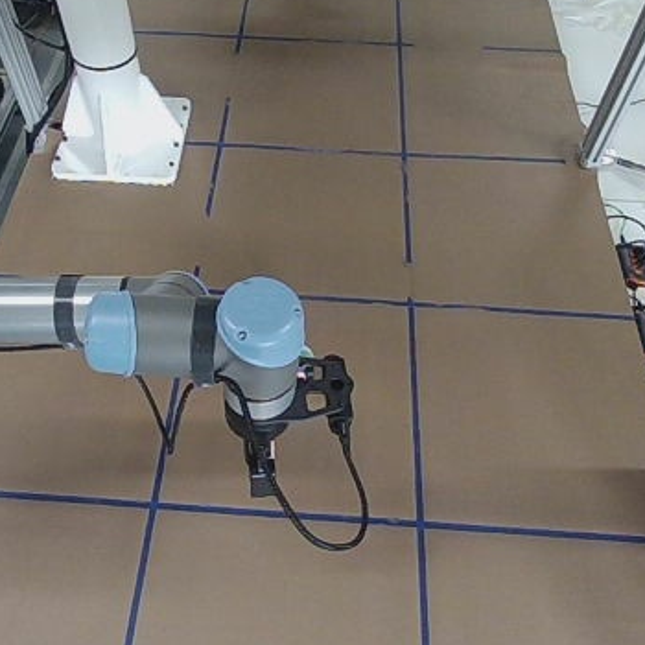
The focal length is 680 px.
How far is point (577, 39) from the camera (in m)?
1.891
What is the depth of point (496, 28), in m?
1.747
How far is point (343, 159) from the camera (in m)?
1.459
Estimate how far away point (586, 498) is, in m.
1.031
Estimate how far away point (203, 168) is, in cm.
144.5
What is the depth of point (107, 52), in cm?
124.2
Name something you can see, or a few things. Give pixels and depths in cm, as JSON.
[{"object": "clear plastic bags", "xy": [590, 0], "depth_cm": 195.4}]
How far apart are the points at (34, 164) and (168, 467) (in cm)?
75.9
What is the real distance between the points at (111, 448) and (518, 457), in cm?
64.2
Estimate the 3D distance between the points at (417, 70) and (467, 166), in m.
0.343
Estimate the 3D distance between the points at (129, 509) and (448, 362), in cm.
57.7
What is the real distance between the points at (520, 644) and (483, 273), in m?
0.640
